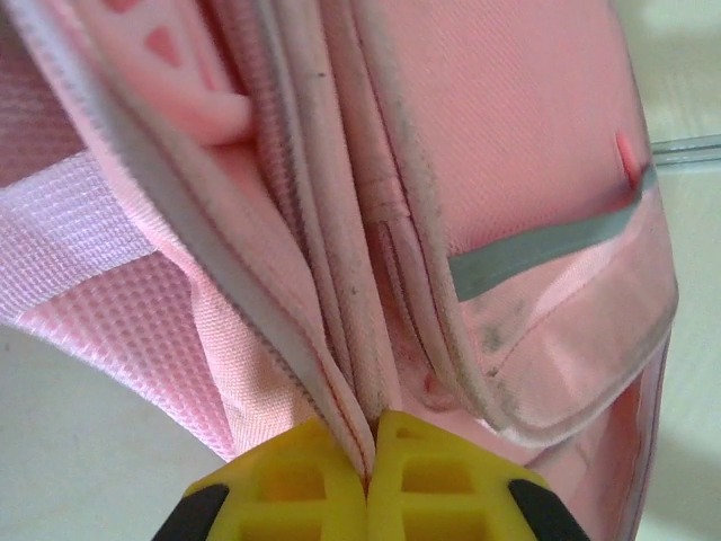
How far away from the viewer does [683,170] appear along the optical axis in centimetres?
66.2

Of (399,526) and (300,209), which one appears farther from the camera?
(300,209)

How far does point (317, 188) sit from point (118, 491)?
5.08 inches

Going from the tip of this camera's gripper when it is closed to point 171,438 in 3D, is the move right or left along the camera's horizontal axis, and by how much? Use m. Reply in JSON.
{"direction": "left", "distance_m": 0.068}

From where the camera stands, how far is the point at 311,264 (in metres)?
0.078

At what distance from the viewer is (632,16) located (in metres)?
0.479

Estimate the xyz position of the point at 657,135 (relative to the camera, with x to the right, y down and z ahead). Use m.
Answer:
(0.447, -0.202, 0.661)

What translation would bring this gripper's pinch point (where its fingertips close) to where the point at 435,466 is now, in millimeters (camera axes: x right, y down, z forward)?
(10, -3, -22)

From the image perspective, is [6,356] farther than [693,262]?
No

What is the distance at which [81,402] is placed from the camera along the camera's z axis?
134 mm

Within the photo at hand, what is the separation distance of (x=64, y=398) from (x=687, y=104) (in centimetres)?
74.3

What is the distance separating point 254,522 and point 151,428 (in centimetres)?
10.9

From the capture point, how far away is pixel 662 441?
1.917ft

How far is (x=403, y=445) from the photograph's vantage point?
7.5 cm

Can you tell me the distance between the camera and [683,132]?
64.2 cm

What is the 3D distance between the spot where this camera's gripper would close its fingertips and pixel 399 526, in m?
0.039

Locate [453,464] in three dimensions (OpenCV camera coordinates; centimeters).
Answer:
(1.5, 3.1, 7.1)

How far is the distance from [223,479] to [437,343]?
0.177 feet

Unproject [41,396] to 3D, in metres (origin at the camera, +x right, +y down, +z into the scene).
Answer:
(-0.092, 0.036, 0.126)

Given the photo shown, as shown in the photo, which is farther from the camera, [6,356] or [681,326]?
[681,326]

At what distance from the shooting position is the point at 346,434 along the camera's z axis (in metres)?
0.073

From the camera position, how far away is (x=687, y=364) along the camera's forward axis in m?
0.591

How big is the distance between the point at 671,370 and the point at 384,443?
0.682 metres

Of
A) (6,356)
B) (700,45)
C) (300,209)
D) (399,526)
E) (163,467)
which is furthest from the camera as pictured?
(700,45)

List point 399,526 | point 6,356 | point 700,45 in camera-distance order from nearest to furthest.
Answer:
point 399,526 < point 6,356 < point 700,45

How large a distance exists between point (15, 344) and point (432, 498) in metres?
0.122

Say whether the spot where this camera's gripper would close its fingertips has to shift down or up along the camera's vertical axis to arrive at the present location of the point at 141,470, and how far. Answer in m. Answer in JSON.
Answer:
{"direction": "down", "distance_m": 0.032}
